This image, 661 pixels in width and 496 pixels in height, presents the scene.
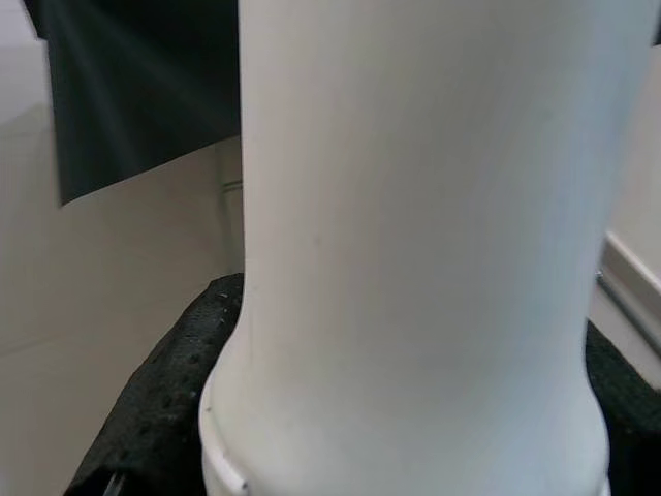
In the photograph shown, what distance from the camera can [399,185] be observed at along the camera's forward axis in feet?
0.143

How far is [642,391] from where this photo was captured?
0.207ft

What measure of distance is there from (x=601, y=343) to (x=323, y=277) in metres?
0.048

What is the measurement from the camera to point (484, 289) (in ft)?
0.157

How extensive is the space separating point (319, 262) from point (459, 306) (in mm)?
17

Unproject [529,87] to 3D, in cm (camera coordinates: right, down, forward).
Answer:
(2.0, -1.6, 4.2)

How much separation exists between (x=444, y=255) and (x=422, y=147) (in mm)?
12

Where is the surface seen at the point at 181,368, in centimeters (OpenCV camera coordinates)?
(-2.2, 1.8, 6.1)

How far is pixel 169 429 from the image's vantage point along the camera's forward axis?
0.057m

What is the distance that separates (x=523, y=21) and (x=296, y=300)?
0.124 feet

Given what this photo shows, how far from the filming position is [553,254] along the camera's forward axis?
2.02 inches

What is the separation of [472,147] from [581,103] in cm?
1.5

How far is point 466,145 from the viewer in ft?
0.140

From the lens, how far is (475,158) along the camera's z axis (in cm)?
4.3

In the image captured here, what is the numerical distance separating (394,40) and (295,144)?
1.5 cm

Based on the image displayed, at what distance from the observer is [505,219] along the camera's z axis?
0.046m

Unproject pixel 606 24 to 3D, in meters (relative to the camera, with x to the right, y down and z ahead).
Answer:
(0.029, -0.024, 0.044)

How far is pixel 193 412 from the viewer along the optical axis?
0.058 meters
